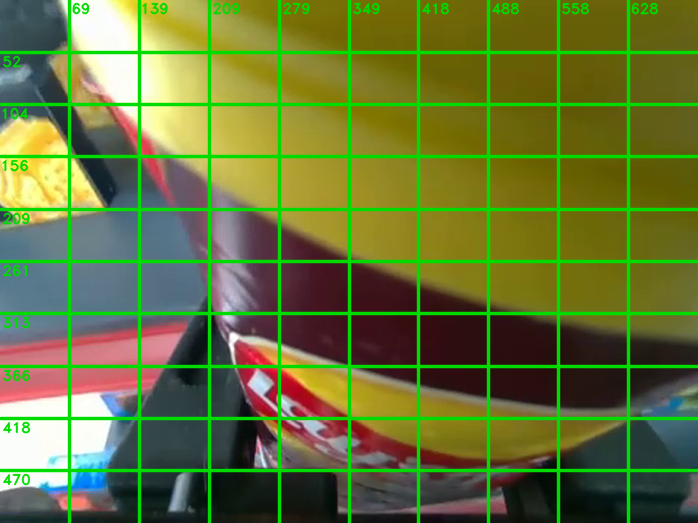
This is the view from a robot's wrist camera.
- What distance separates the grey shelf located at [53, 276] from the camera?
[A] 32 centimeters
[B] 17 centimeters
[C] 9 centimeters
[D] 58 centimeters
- [A]
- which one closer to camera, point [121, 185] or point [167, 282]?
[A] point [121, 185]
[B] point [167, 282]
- [B]
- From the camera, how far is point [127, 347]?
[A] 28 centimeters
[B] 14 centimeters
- [A]
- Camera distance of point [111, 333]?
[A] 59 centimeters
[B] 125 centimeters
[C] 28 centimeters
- [C]
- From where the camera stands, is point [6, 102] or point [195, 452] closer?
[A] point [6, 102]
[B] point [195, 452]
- [B]
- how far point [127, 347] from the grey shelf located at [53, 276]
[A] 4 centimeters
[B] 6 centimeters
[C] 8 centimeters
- [C]
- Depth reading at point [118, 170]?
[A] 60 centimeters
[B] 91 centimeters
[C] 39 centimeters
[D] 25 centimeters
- [C]
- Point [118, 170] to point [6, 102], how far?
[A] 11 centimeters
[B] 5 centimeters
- [A]
